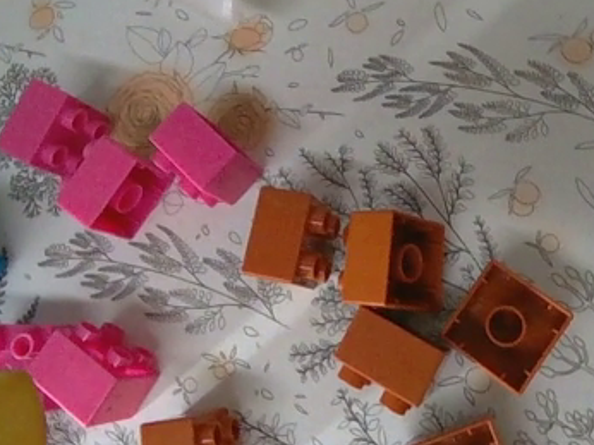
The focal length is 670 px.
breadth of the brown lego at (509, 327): 31 mm
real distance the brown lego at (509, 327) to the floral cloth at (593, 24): 123 mm
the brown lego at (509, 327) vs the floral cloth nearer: the brown lego
